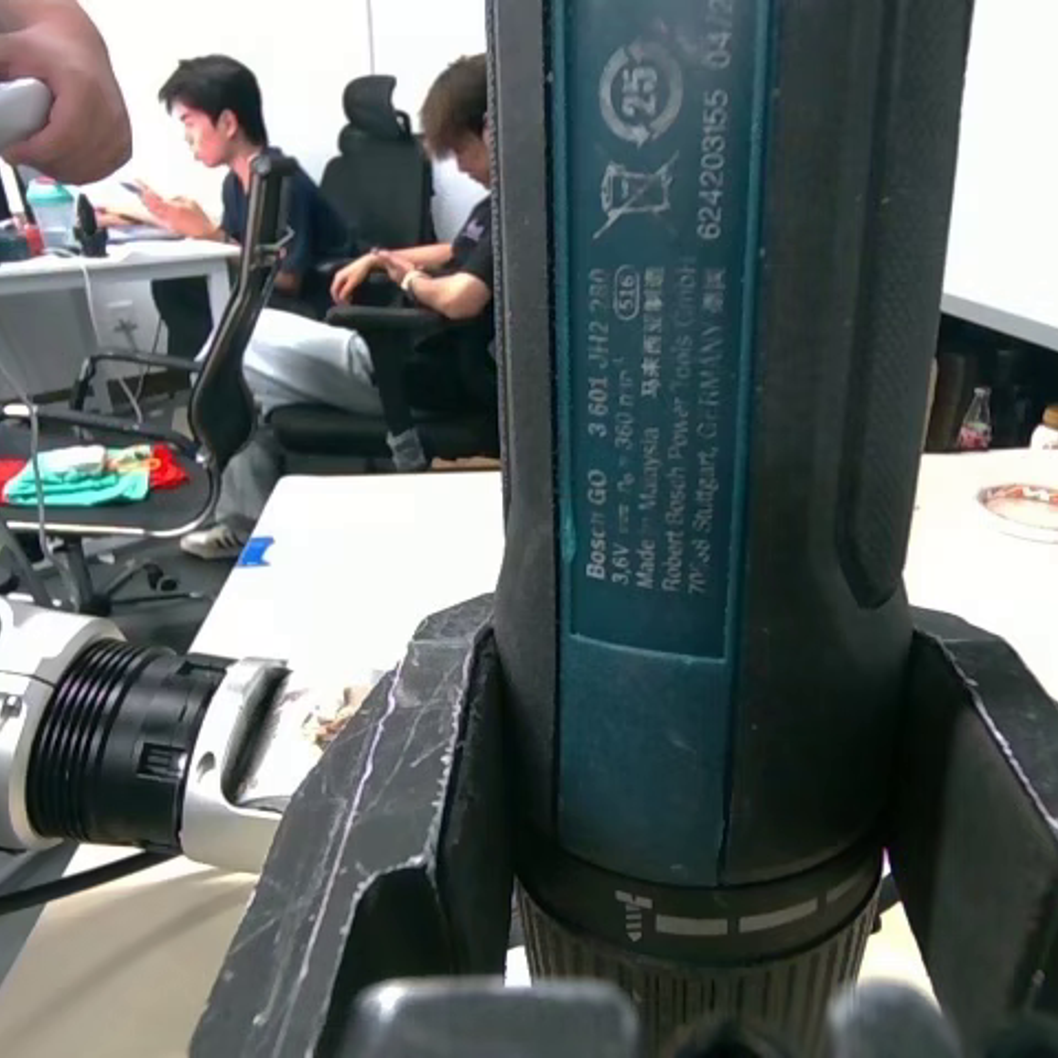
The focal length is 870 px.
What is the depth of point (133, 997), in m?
0.271
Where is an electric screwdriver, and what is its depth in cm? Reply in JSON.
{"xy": [721, 274], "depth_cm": 5.9}
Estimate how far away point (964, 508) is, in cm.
64.2
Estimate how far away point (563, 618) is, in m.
0.069
